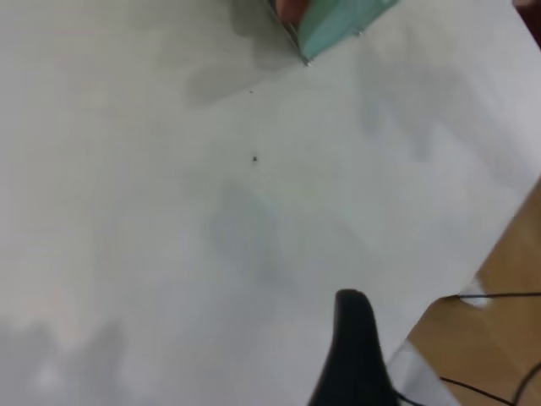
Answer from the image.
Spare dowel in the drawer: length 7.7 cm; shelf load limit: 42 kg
checking depth order, the spot at (3, 293) or the spot at pixel (337, 22) nearer the camera? Use a full sentence.
Answer:
Checking the spot at (3, 293) against the spot at pixel (337, 22), the one with less depth is the spot at (3, 293).
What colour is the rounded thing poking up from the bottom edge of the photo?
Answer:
It is black.
Find which of the spot at (477, 246) and the spot at (40, 36) lies farther from the camera. Use a full sentence.
Answer:
Of the spot at (477, 246) and the spot at (40, 36), the more remote from the camera is the spot at (477, 246).
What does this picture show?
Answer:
It shows a mostly bare whitish surface seen from close up, with a partly visible pale green object at the top and thin dark cords over a brown area at the lower right.
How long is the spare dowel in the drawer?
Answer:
7.7 cm
Of the two, the spot at (505, 56) and the spot at (217, 255), which is closest to the camera? Use a full sentence.
Answer:
Checking the spot at (505, 56) against the spot at (217, 255), the one with less depth is the spot at (217, 255).
Kindly provide the distance between the spot at (505, 56) and the spot at pixel (337, 22). Use a full sentence.
Answer:
Taking depth into account, the spot at (505, 56) and the spot at pixel (337, 22) are 35.8 cm apart.
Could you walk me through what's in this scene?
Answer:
Most of the view is a pale, mostly empty surface with soft shadows and a couple of tiny dark specks on it. A pale green object with something reddish beside it is cut off at the top, and a dark rounded shape rises from the bottom edge. On the right, beyond the surface's edge, there is a brown area with dark cables or cords.
